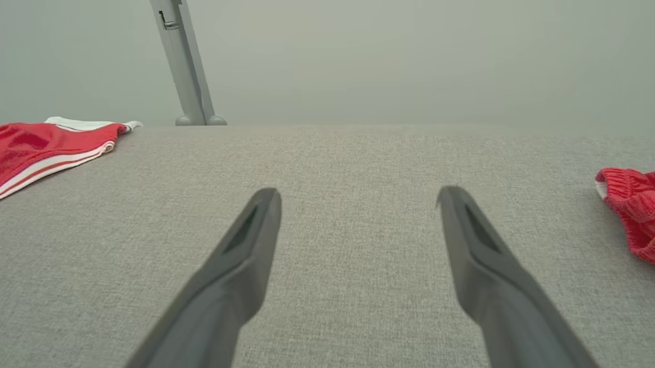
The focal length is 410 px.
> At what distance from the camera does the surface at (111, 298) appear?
Looks like 25.9 centimetres.
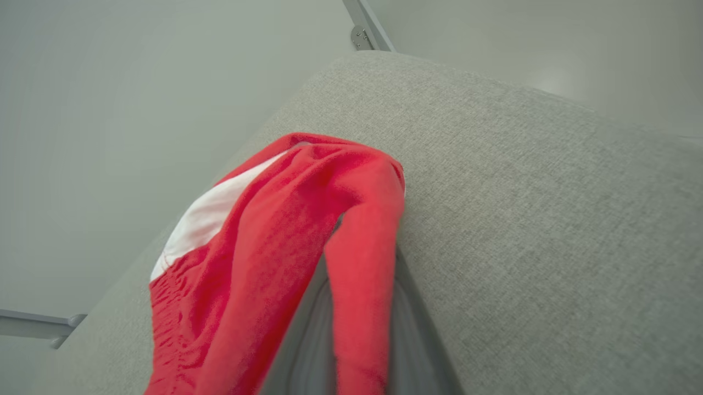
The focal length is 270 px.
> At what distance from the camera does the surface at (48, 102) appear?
Looks like 37.9 centimetres.
